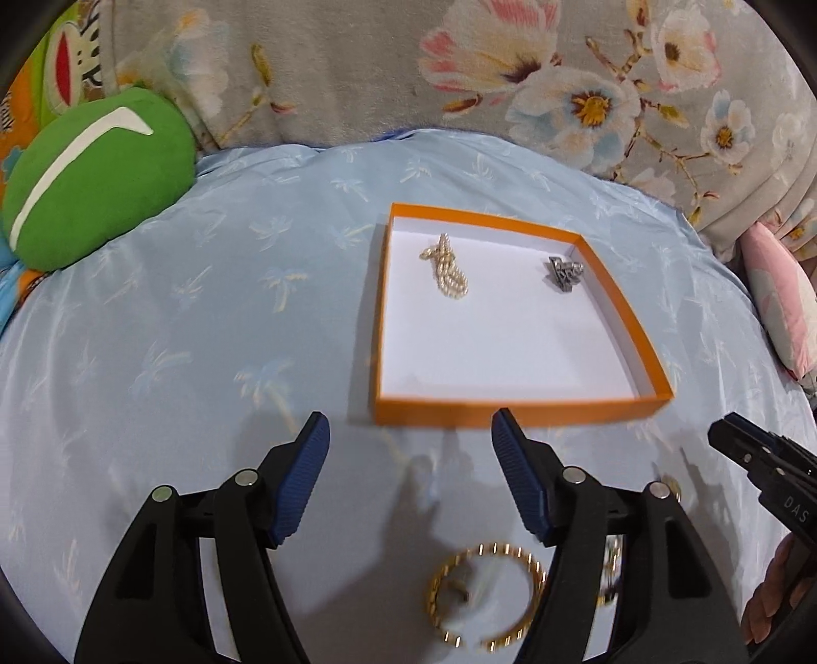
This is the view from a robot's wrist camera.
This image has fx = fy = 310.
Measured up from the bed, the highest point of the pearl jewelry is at 0.6 inches.
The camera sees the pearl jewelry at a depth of 9.7 inches.
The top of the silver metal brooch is 1.1 inches above the bed.
